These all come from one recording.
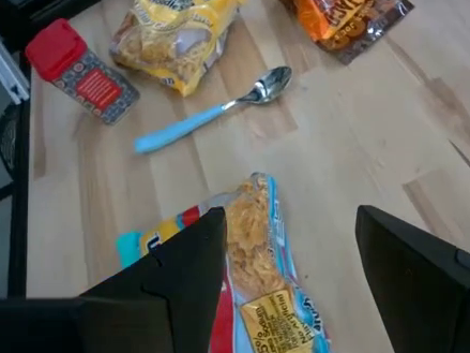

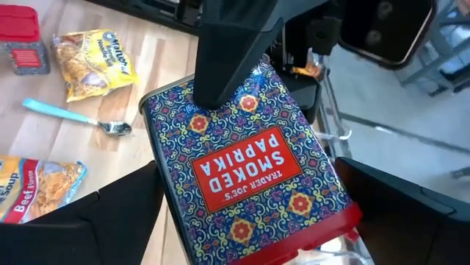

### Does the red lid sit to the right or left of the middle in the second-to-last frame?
left

